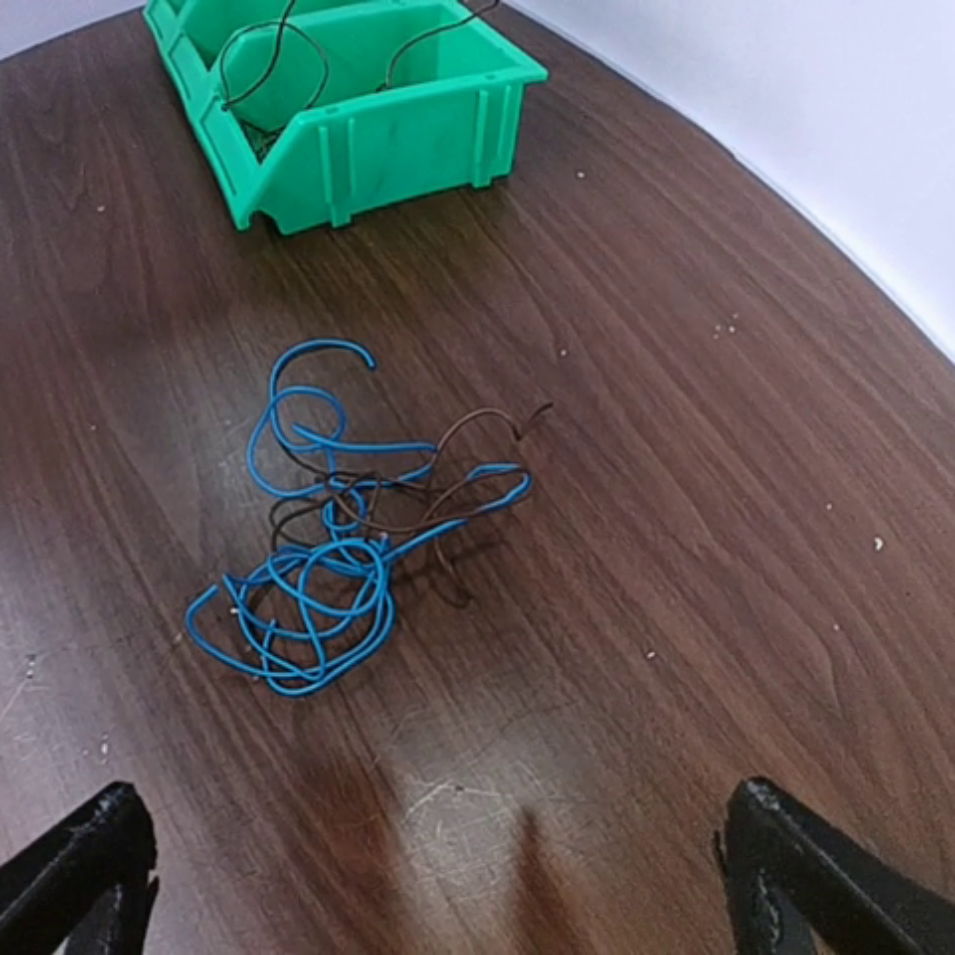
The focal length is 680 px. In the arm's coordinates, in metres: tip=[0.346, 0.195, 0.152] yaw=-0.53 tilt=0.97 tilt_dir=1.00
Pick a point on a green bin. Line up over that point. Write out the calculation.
Green bin: at (303, 160)
Where the gripper would land: (417, 842)
Gap right in the picture ~ -0.059 m
Gap up in the picture ~ 0.293 m
Picture right, in the arm's axes = (cos(yaw), sin(yaw)) = (cos(-0.53), sin(-0.53)) = (0.863, -0.506)
Picture up, in the arm's axes = (-sin(yaw), cos(yaw)) = (0.506, 0.863)
Move = gap right * picture right + gap up * picture up = -0.059 * (0.863, -0.506) + 0.293 * (0.506, 0.863) = (0.097, 0.283) m
Target = tip + move = (0.346, 0.195) + (0.097, 0.283) = (0.443, 0.478) m
Distance to move = sqrt(0.097**2 + 0.283**2) = 0.299 m
Lined up already (within 0.02 m)? 0.299 >= 0.02, so no
